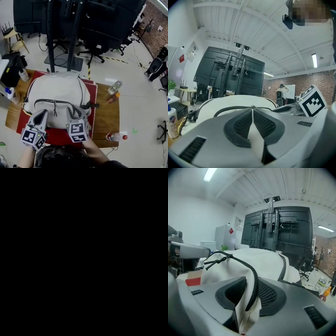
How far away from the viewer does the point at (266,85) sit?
5.54 m.
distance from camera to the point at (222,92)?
0.56 m.
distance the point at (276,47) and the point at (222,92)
2.52 m.
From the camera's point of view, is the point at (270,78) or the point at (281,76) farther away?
The point at (270,78).
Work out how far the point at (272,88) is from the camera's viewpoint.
4.84 m.
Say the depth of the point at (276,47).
1.76 m.
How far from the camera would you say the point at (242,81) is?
0.78 m.
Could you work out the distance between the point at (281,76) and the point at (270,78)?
1.22 m.
